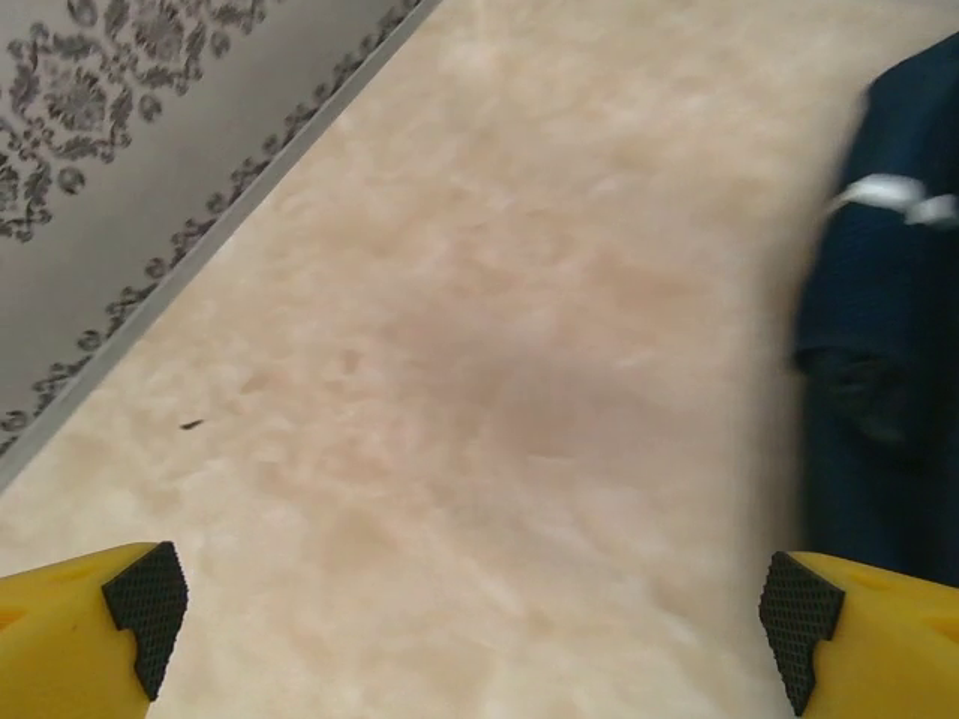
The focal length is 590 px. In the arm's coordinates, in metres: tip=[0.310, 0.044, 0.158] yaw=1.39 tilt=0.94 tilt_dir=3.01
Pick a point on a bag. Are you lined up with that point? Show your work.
Bag: at (884, 315)
Going straight down, the gripper lands at: (498, 634)
Error right in the image ≈ 0.152 m
Error up in the image ≈ 0.109 m
Image right, in the arm's axes = (cos(yaw), sin(yaw)) = (cos(1.39), sin(1.39)) = (0.180, 0.984)
Image up, in the arm's axes = (-sin(yaw), cos(yaw)) = (-0.984, 0.180)
Move = error right × image right + error up × image up = 0.152 × (0.180, 0.984) + 0.109 × (-0.984, 0.180) = (-0.080, 0.169) m
New position = tip + move = (0.310, 0.044) + (-0.080, 0.169) = (0.230, 0.213) m
Distance to move = √((-0.080)² + 0.169²) = 0.187 m
Lined up (within 0.02 m)? 0.187 ≥ 0.02, so no
